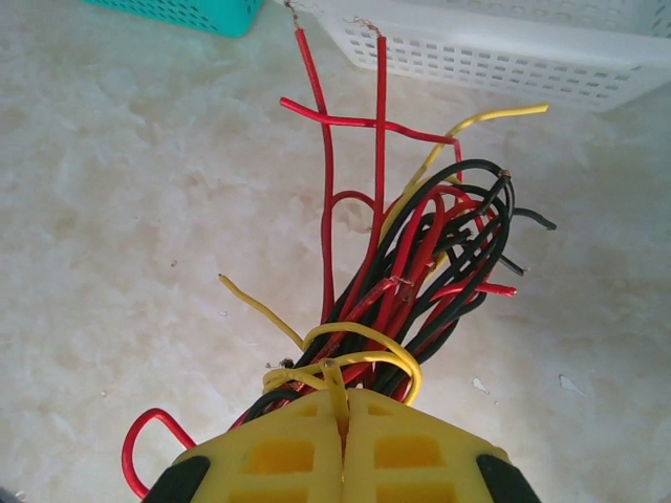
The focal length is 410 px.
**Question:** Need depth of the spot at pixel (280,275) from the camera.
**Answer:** 30 cm

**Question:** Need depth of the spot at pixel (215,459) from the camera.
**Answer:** 6 cm

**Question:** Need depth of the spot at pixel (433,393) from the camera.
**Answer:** 26 cm

